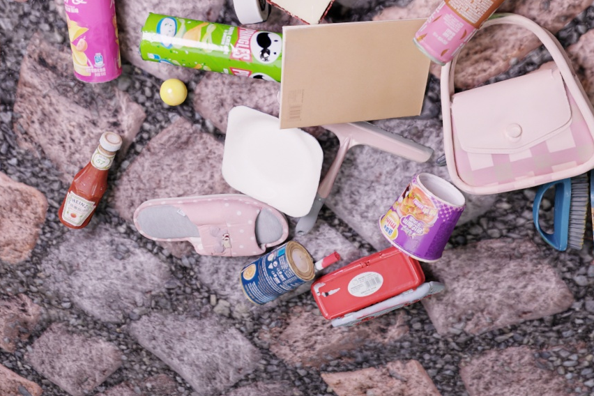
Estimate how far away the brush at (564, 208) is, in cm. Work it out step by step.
Opposite edges: (560, 180), (560, 251)
Real size parallel to the image plane ~ 10.4 cm
Size in pixels = 251 - 180 = 71 px
Focal length ~ 640 px
Depth = focal length * real size / size in pixels = 640 * 10.4 / 71 = 93.7 cm
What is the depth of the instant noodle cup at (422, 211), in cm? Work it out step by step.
Opposite edges: (442, 178), (404, 253)
Real size parallel to the image plane ~ 12.6 cm
Size in pixels = sqrt((442 - 404)**2 + (253 - 178)**2) = 84 px
Depth = focal length * real size / size in pixels = 640 * 12.6 / 84 = 96.0 cm
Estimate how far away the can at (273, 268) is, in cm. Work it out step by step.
Opposite edges: (243, 291), (310, 254)
Real size parallel to the image plane ~ 13.1 cm
Size in pixels = sqrt((310 - 243)**2 + (291 - 254)**2) = 77 px
Depth = focal length * real size / size in pixels = 640 * 13.1 / 77 = 108.9 cm
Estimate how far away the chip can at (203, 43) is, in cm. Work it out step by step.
Opposite edges: (141, 35), (282, 58)
Real size parallel to the image plane ~ 19.7 cm
Size in pixels = sqrt((282 - 141)**2 + (58 - 35)**2) = 143 px
Depth = focal length * real size / size in pixels = 640 * 19.7 / 143 = 88.2 cm
